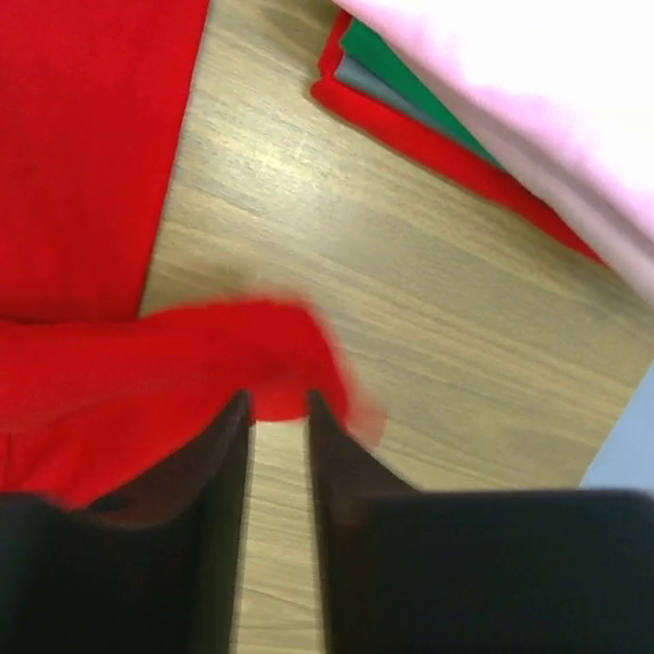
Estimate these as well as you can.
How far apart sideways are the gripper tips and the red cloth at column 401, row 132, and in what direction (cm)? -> That's 5.1 cm right.
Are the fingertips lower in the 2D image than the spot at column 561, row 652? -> No.
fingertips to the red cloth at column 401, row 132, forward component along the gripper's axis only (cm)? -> 12.7 cm from the fingertips.
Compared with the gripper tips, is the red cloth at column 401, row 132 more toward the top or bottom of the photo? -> The red cloth at column 401, row 132 is nearer the top of the photo than the gripper tips.
